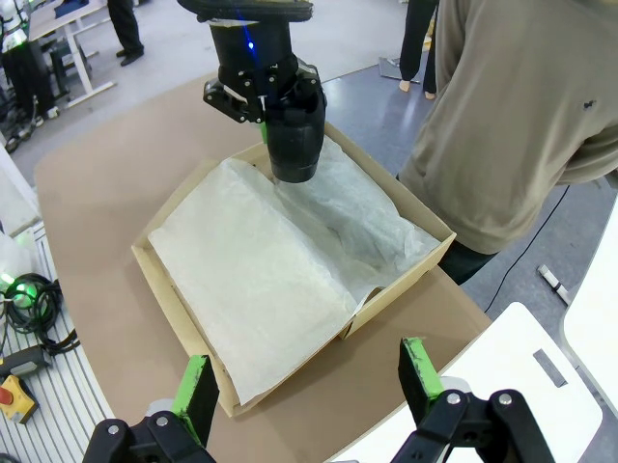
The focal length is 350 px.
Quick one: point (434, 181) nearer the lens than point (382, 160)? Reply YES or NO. YES
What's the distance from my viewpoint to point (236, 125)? ~781 mm
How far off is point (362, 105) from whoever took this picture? ~2369 mm
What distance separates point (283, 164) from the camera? ~414 mm
